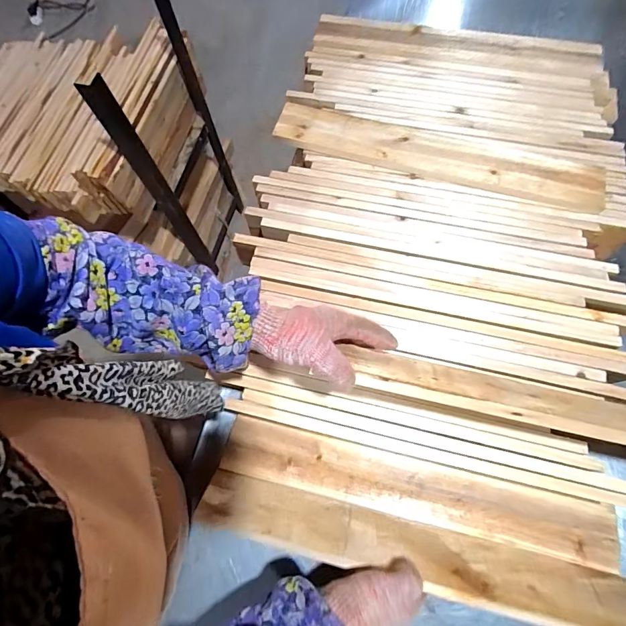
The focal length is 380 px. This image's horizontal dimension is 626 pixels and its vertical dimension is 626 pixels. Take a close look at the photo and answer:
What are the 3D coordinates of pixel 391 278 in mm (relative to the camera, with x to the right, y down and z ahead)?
(110, -48, 539)

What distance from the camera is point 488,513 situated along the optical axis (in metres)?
0.484

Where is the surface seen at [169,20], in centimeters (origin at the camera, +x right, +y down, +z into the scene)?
(-33.6, -68.4, 89.9)

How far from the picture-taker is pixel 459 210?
568mm

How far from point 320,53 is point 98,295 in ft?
1.998

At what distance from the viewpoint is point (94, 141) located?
3.003 feet

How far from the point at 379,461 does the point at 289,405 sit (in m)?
0.146

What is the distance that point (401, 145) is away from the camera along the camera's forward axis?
60.2 cm

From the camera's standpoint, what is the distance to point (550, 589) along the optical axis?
43.4 centimetres

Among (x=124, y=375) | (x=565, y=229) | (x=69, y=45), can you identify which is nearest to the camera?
(x=124, y=375)

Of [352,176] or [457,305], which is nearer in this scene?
[457,305]

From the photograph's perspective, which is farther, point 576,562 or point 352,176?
point 352,176

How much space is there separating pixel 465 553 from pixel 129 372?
1.460 ft

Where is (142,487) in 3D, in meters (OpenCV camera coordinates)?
(-0.103, 0.106, 0.233)

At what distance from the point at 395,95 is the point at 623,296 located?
0.464 meters

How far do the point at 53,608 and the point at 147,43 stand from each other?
1296mm

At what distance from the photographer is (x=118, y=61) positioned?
1.119m

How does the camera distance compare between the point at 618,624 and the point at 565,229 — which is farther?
the point at 565,229

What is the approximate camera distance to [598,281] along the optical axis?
512 millimetres

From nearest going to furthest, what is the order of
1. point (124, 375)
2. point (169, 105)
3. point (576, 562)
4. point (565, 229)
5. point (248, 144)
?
1. point (124, 375)
2. point (576, 562)
3. point (565, 229)
4. point (169, 105)
5. point (248, 144)

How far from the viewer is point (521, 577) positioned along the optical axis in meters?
0.441

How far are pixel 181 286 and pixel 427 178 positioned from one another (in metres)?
0.411

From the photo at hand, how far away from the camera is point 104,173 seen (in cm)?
89.4
